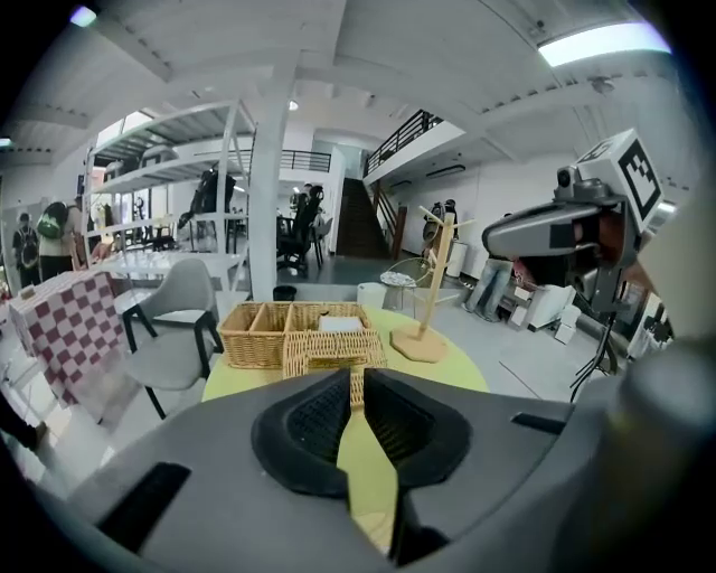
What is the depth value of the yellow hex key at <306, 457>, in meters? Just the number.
no yellow hex key in this image
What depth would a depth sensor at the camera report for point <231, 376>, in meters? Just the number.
0.26
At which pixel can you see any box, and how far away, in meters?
<258, 335>, 0.27 m
